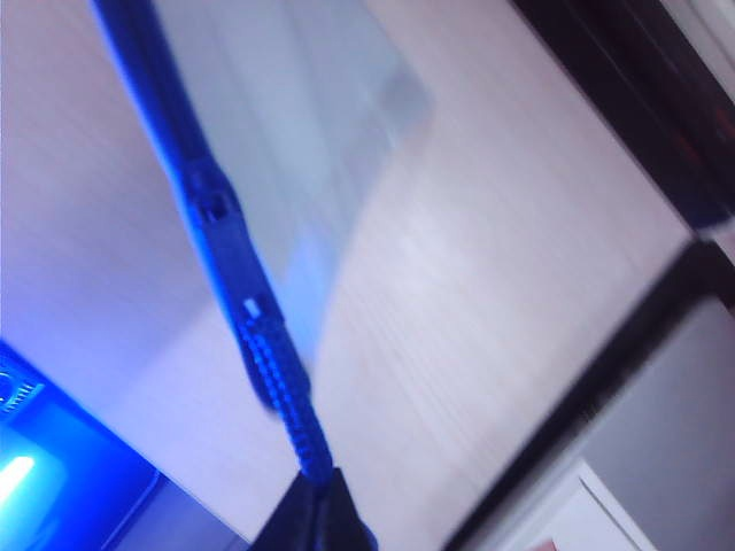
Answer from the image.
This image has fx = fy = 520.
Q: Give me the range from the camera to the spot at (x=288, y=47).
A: 10.8 in
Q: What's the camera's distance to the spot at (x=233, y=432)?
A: 10.2 in
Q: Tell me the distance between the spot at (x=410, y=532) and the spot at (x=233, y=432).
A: 4.4 in
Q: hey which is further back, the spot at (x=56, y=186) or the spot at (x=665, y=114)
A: the spot at (x=665, y=114)
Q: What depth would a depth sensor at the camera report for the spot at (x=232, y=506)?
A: 10.2 in
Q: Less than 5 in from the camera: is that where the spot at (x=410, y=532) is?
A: no
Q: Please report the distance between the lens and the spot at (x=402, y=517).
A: 11.1 in
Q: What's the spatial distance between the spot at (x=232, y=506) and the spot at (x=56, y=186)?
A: 6.8 in
